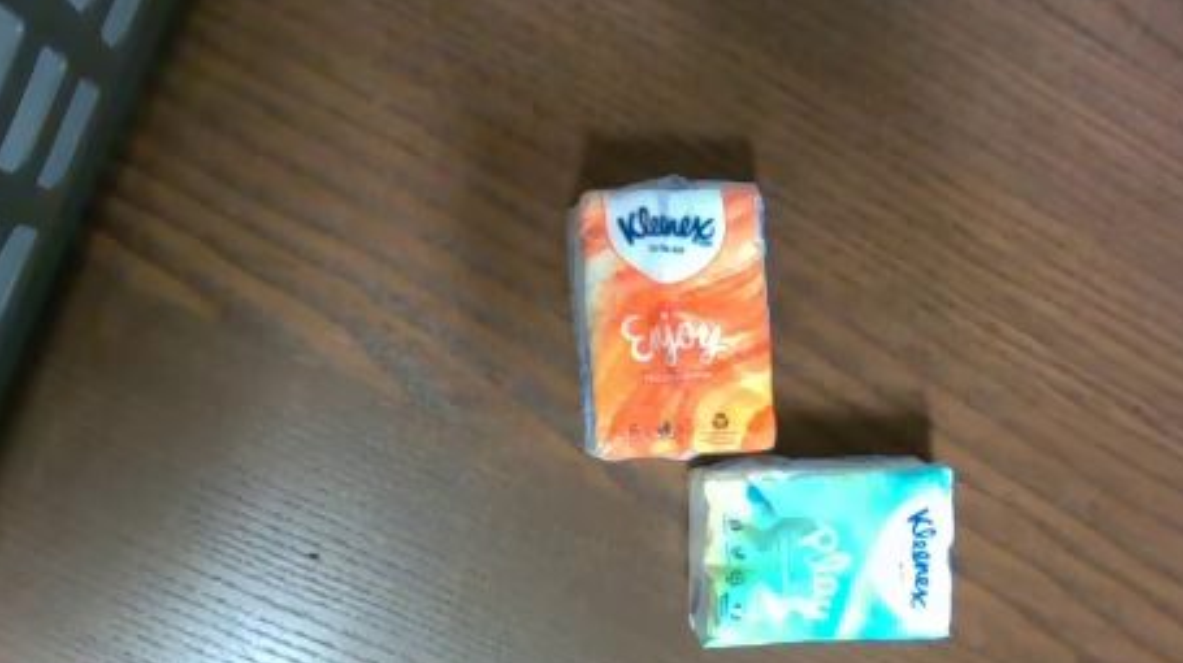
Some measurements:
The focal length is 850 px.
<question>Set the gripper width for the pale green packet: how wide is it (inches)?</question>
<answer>2.0</answer>
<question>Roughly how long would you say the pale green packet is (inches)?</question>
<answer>2.9</answer>
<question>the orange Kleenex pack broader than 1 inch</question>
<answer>Yep</answer>
